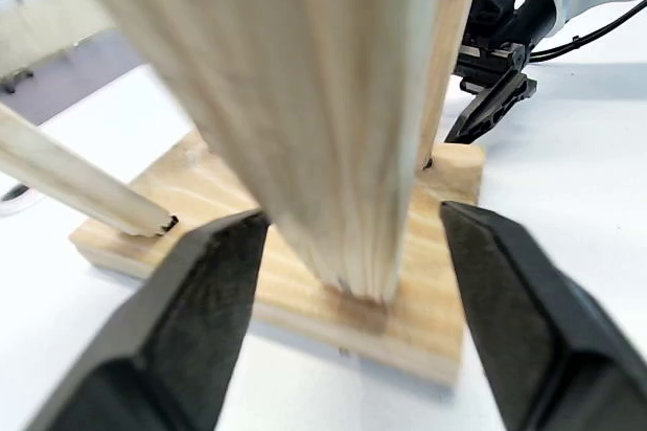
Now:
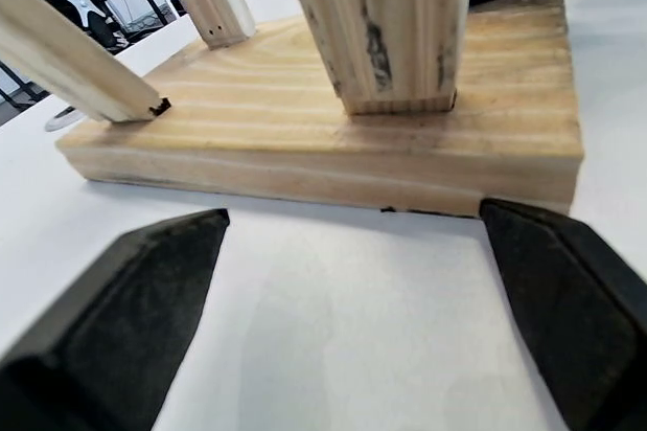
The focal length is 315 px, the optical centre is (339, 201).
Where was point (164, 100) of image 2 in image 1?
[173, 218]
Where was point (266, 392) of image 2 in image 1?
out of view
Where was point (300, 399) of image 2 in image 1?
out of view
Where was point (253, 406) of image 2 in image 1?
out of view
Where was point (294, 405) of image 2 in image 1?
out of view
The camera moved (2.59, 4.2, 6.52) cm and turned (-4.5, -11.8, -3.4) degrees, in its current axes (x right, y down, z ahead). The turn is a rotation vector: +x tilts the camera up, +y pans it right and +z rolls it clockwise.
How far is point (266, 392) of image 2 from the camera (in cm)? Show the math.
In image 1: out of view, so can't triangulate
Depth by eye ~ 8.8 cm
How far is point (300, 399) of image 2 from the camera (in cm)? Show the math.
In image 1: out of view, so can't triangulate
Depth by eye ~ 8.5 cm
